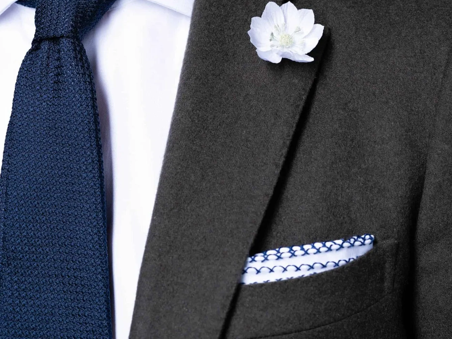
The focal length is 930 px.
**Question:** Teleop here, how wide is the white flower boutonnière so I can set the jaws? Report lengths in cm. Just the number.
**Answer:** 4.7

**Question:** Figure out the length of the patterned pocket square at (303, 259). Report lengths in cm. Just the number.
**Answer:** 8.3

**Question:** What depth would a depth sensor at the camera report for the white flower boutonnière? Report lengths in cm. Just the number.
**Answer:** 59.5

